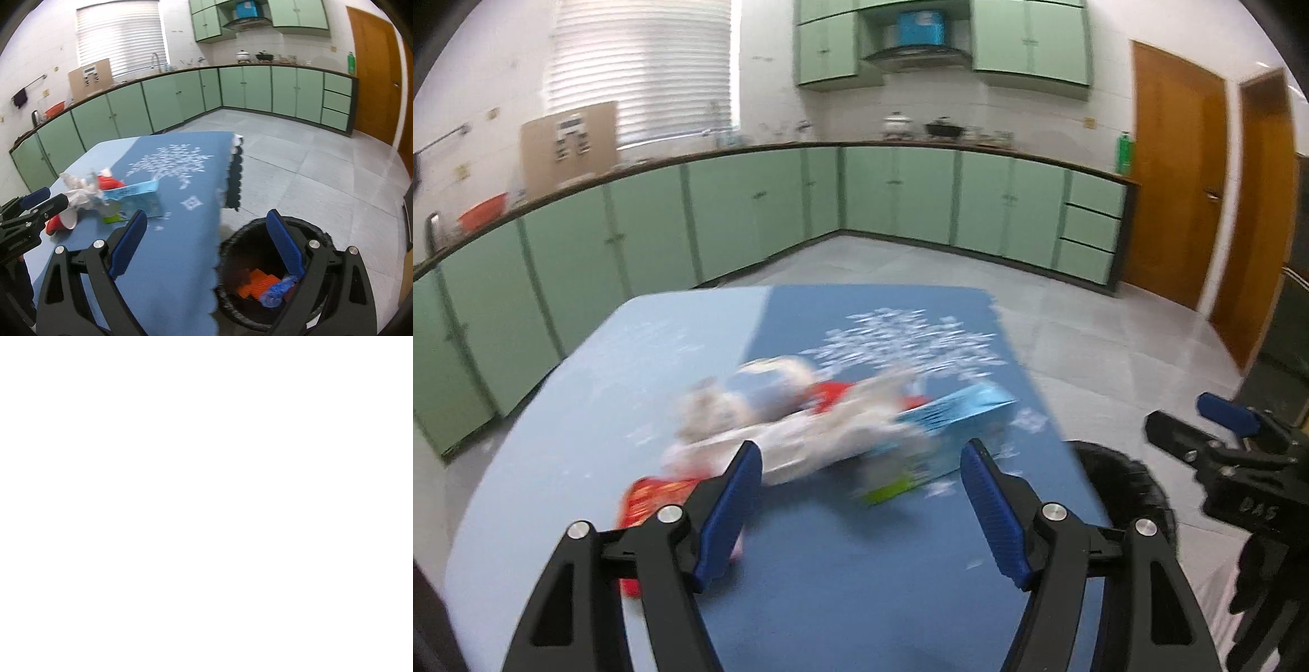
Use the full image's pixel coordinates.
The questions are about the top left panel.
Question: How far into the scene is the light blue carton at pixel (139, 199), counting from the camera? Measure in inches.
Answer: approximately 8.7in

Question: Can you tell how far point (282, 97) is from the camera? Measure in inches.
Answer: approximately 70.1in

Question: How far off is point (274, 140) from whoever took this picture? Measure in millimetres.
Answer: approximately 1446mm

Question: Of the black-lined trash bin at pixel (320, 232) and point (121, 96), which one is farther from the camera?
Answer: point (121, 96)

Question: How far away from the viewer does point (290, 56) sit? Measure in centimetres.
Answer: approximately 145.2cm

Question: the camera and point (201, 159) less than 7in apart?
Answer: no

